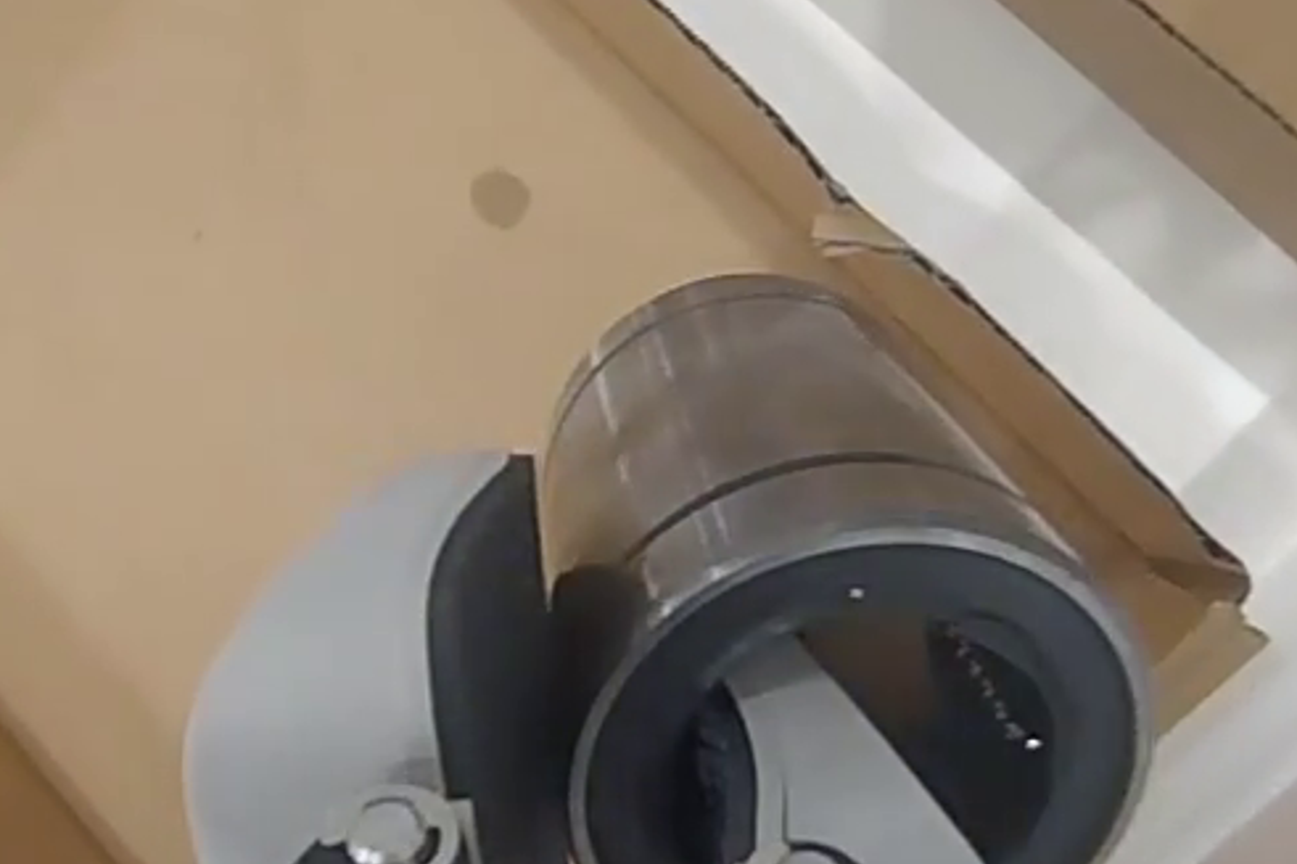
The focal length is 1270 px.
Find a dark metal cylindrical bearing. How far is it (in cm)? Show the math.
Location: (748, 474)
Endpoints: (570, 638), (1098, 584)
Span in the image = sqrt((1098 - 570)^2 + (638 - 584)^2) = 531 px
Physical span: about 4.8 cm
Depth = focal length * physical span / span in the image = 1270 * 4.8 / 531 = 11.5 cm
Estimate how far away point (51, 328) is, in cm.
27.7
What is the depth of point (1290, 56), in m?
0.207
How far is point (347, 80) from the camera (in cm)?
25.3
